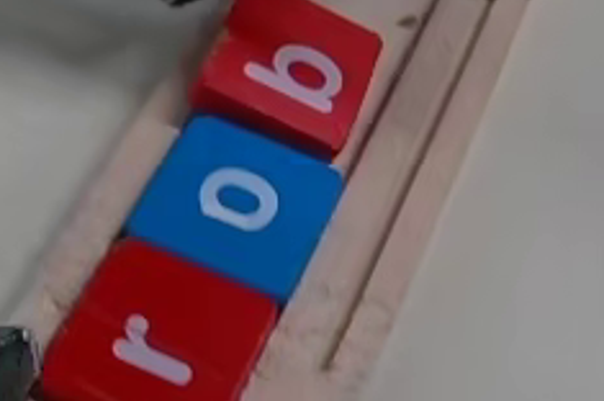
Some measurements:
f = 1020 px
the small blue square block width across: 3.2 cm
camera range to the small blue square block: 18.3 cm
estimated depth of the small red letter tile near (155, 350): 16.7 cm
